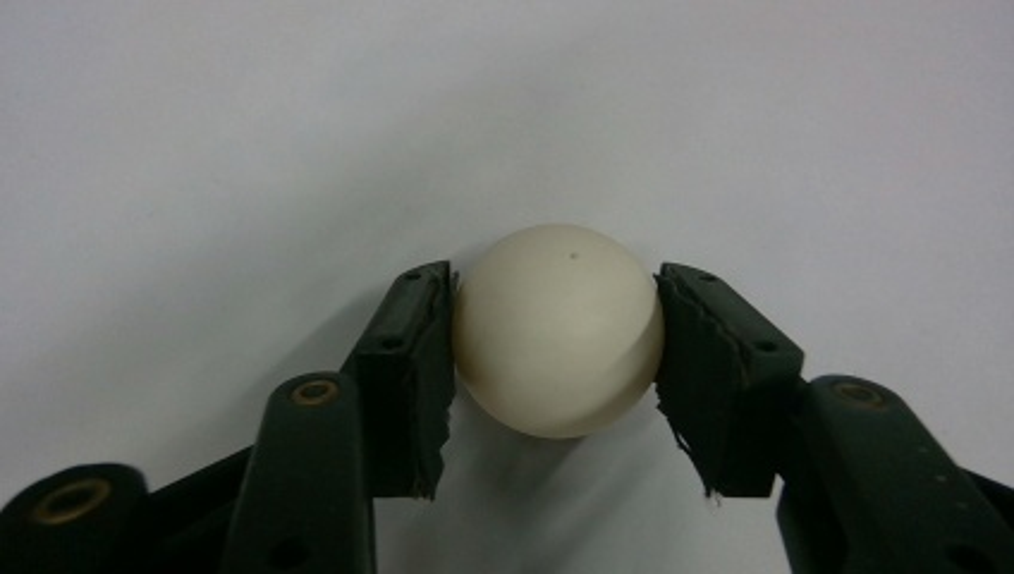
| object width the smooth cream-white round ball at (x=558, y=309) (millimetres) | 34 |
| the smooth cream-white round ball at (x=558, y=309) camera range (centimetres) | 7.4 |
